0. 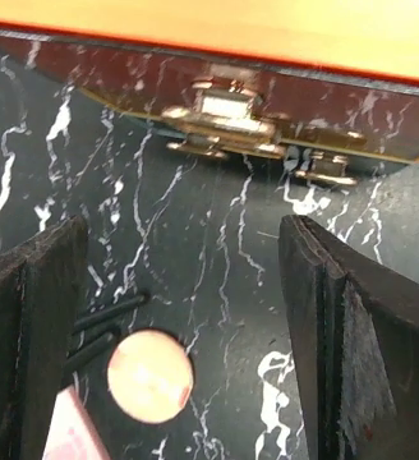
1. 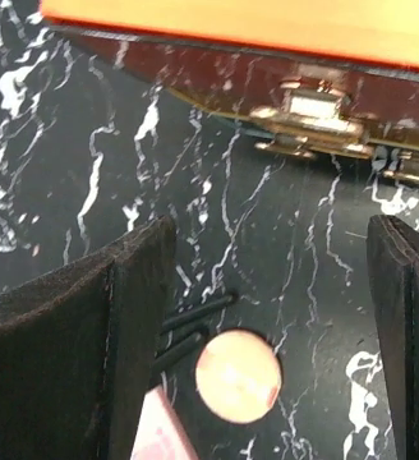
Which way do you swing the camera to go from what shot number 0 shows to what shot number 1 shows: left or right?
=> left
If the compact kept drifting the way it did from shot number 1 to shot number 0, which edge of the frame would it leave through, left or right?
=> left
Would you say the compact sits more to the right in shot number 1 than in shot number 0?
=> yes
